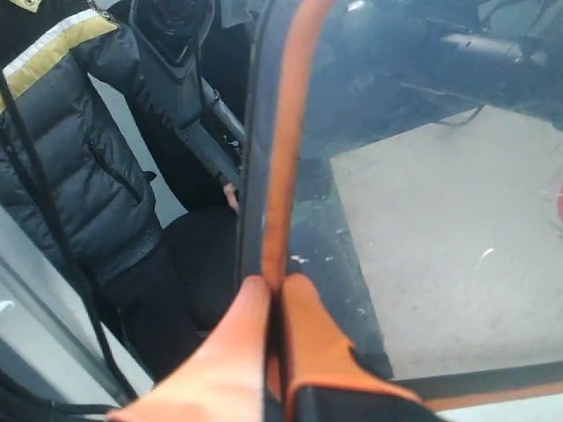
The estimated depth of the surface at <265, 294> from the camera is 10.2 cm.
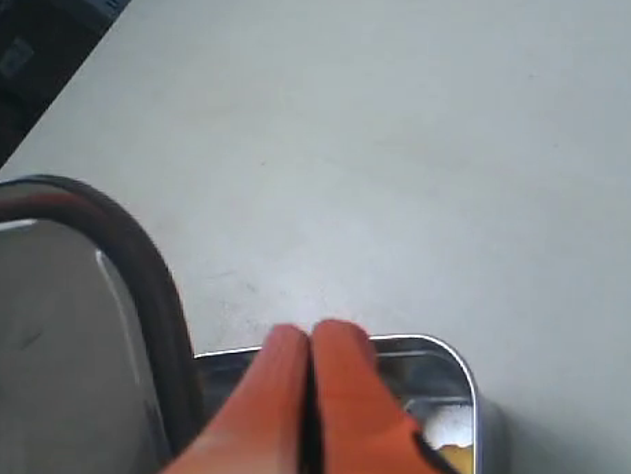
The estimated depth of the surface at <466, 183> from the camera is 44.2 cm.
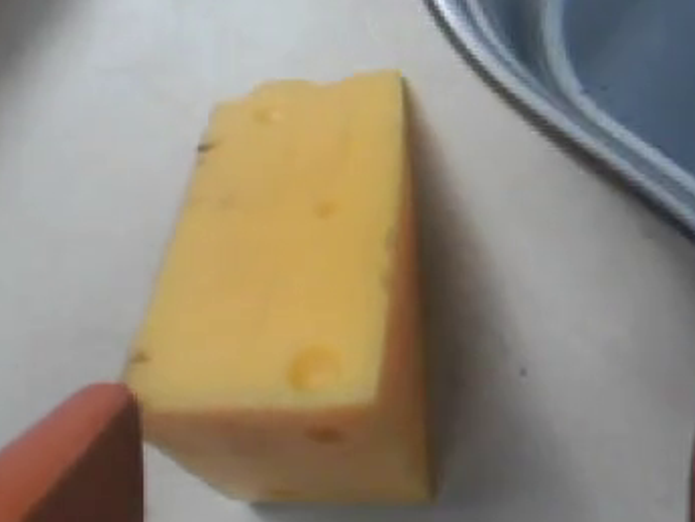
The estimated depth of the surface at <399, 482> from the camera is 15.1 cm.
